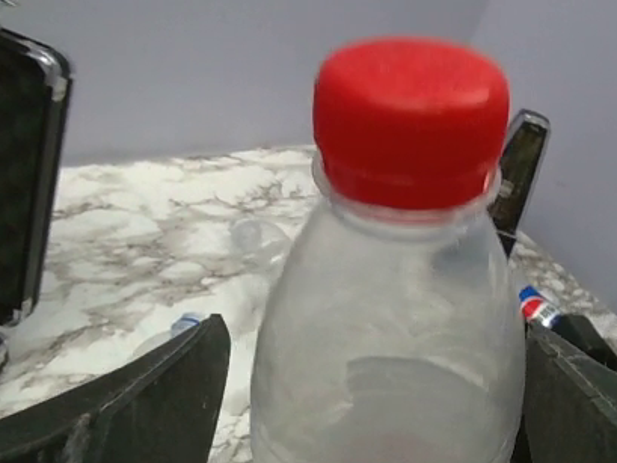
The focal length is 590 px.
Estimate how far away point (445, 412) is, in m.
0.110
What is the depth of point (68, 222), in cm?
58.6
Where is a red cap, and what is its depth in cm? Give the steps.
Pixel: (411, 110)
Edge pixels: (312, 114), (504, 133)
Apparent size = √((504 - 312)² + (133 - 114)²) = 193 px
Real size ≈ 2.8 cm
Distance from the camera = focal length × real size / apparent size = 590 × 2.8 / 193 = 8.6 cm
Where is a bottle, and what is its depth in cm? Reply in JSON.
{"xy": [386, 380], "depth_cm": 10.5}
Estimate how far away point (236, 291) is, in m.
0.594
